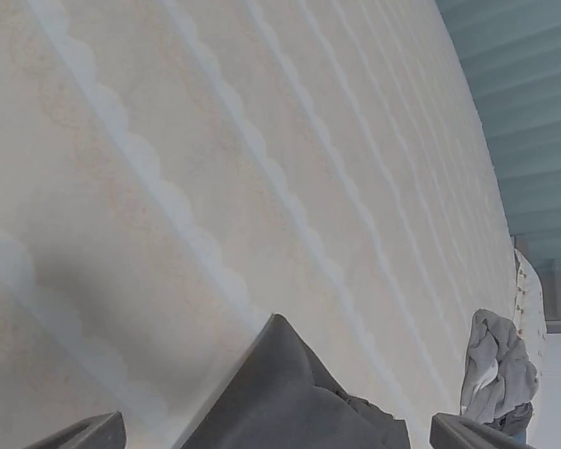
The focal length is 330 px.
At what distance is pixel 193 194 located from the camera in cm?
17.5

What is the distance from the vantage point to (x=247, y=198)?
0.20m

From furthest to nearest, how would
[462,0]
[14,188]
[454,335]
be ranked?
[462,0]
[454,335]
[14,188]

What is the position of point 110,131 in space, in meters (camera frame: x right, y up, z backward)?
(-0.080, 0.045, -0.146)

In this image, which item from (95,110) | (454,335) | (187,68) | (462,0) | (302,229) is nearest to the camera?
(95,110)

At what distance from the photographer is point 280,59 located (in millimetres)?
248

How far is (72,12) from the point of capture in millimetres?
136

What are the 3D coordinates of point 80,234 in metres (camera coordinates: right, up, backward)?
(-0.085, -0.003, -0.128)

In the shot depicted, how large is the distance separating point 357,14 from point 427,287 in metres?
0.36

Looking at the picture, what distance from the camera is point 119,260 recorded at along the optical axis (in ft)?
0.46

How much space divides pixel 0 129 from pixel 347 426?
0.26m

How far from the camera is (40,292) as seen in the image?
112 millimetres

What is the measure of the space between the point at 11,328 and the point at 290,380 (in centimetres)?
14.7

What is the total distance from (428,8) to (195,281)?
99.7 centimetres

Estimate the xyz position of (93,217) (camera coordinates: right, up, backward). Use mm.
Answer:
(-81, 5, -134)

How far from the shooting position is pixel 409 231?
37.5cm

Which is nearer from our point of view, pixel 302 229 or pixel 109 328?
pixel 109 328

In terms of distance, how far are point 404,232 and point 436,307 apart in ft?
0.43

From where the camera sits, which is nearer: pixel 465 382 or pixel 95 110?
pixel 95 110

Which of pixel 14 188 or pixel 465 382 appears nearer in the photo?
pixel 14 188

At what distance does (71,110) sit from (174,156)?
2.20 inches

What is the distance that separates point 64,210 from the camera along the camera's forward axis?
0.409 feet

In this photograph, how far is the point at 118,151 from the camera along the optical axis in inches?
5.81
